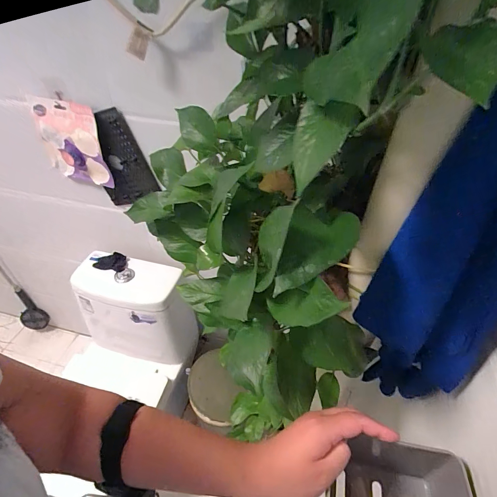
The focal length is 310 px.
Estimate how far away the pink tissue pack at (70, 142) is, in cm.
85.0
